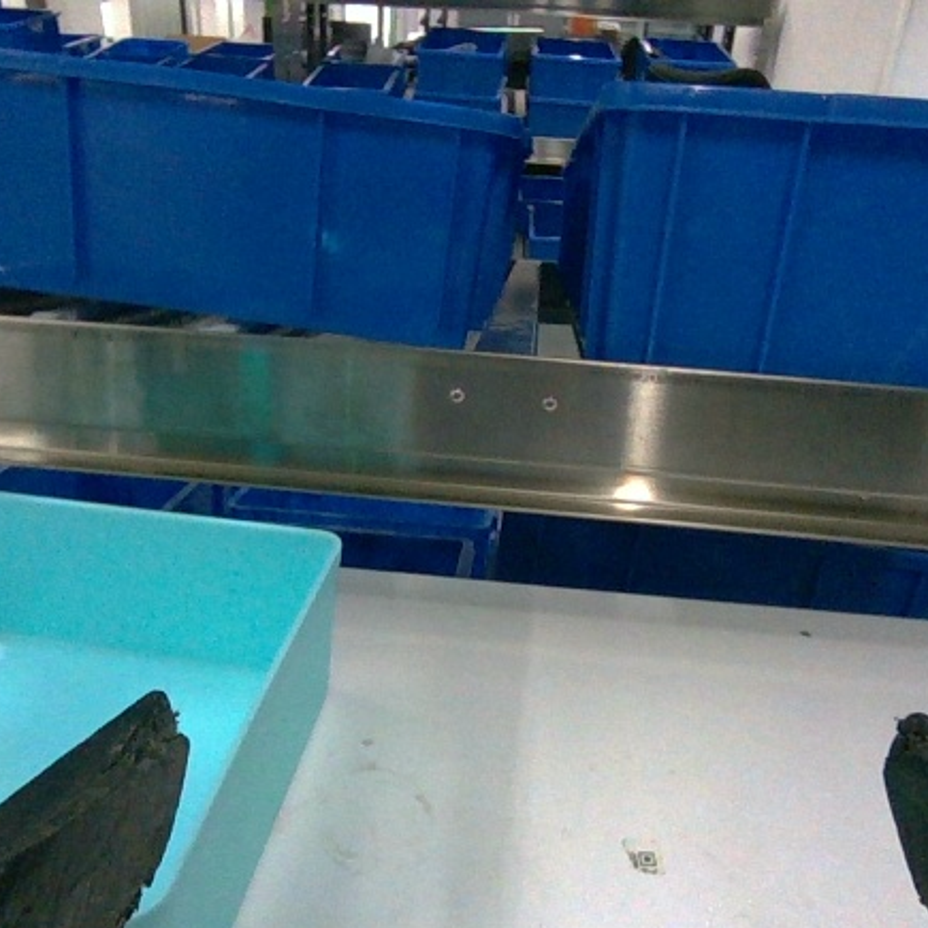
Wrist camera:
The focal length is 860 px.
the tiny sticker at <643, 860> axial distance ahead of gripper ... 21 centimetres
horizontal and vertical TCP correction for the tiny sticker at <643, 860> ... right 8 centimetres, down 28 centimetres
